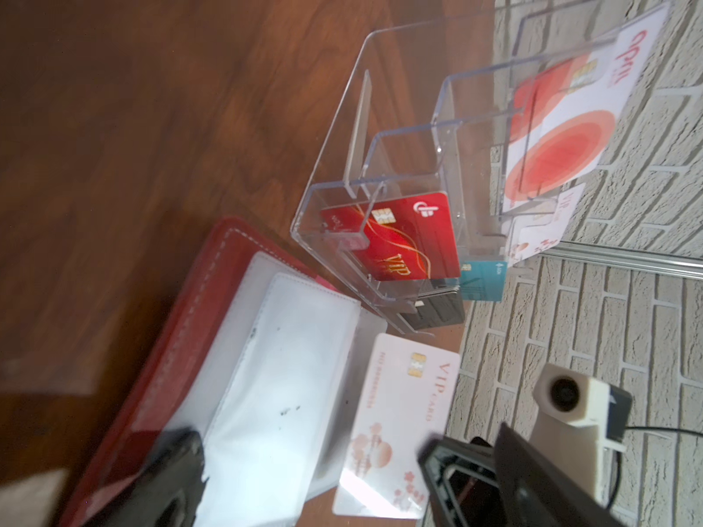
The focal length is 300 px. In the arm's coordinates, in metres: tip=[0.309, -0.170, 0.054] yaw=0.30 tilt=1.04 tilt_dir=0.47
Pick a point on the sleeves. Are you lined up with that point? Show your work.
Sleeves: pixel (292, 364)
Going straight down, the gripper lands at: (275, 408)
Gap right in the picture ≈ 0.010 m
Gap up in the picture ≈ 0.012 m
Picture right, in the arm's axes = (cos(yaw), sin(yaw)) = (cos(0.30), sin(0.30)) = (0.955, 0.296)
Picture up, in the arm's axes = (-sin(yaw), cos(yaw)) = (-0.296, 0.955)
Move = gap right · picture right + gap up · picture up = 0.010 · (0.955, 0.296) + 0.012 · (-0.296, 0.955) = (0.006, 0.014) m
New position = tip + move = (0.309, -0.170) + (0.006, 0.014) = (0.315, -0.156) m
Distance to move = √(0.006² + 0.014²) = 0.015 m
Lined up (within 0.02 m)? 0.015 < 0.02, so yes
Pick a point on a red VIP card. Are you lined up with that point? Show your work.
Red VIP card: pixel (392, 241)
Going straight down, the gripper lands at: (275, 408)
Gap right in the picture ≈ 0.074 m
Gap up in the picture ≈ 0.045 m
Picture right, in the arm's axes = (cos(yaw), sin(yaw)) = (cos(0.30), sin(0.30)) = (0.955, 0.296)
Picture up, in the arm's axes = (-sin(yaw), cos(yaw)) = (-0.296, 0.955)
Move = gap right · picture right + gap up · picture up = 0.074 · (0.955, 0.296) + 0.045 · (-0.296, 0.955) = (0.057, 0.065) m
New position = tip + move = (0.309, -0.170) + (0.057, 0.065) = (0.366, -0.105) m
Distance to move = √(0.057² + 0.065²) = 0.086 m
Lined up (within 0.02 m)? 0.086 ≥ 0.02, so no
